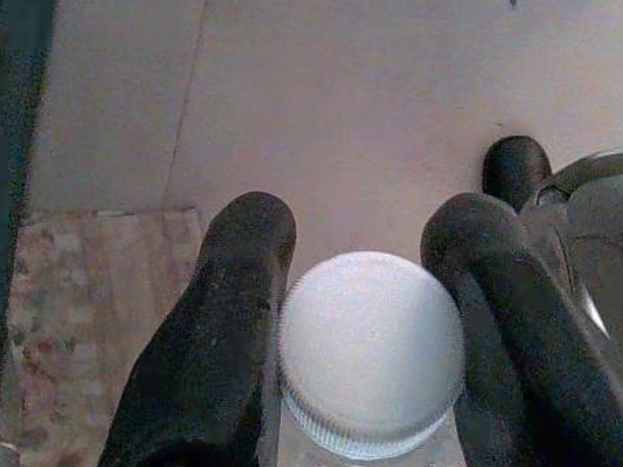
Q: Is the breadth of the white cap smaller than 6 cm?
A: yes
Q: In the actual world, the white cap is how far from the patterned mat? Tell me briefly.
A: They're about 69.3 cm apart.
